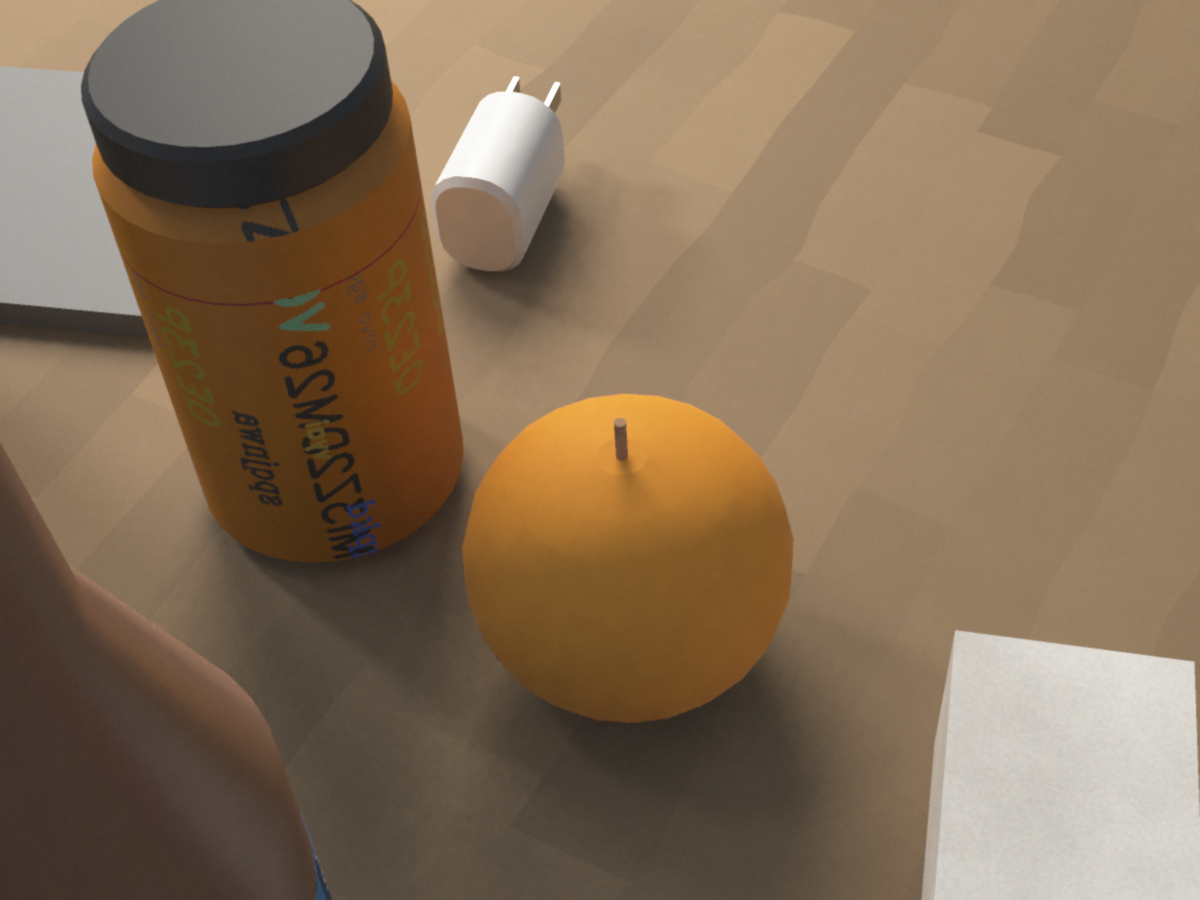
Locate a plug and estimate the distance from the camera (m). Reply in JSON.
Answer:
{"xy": [499, 179], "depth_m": 0.457}

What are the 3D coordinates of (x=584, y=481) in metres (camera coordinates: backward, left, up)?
(-0.341, 0.003, -0.006)

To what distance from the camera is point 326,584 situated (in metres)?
0.409

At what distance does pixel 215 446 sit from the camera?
38.3 centimetres

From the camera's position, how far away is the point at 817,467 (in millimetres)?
426

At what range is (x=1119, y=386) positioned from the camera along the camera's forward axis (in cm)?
44.0

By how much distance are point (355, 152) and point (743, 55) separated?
9.48 inches

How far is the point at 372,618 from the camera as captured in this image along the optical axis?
15.81 inches

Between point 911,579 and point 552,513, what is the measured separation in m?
0.106

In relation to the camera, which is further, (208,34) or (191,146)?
(208,34)

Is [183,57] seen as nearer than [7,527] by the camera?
No

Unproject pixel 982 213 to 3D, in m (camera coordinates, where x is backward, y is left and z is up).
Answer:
(-0.487, -0.110, 0.068)

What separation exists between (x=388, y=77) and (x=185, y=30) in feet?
0.141

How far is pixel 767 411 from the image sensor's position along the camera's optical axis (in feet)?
1.443

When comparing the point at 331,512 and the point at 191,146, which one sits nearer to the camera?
the point at 191,146

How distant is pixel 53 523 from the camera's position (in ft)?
1.399

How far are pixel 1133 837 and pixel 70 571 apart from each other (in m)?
0.207

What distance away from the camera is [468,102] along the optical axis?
1.754ft
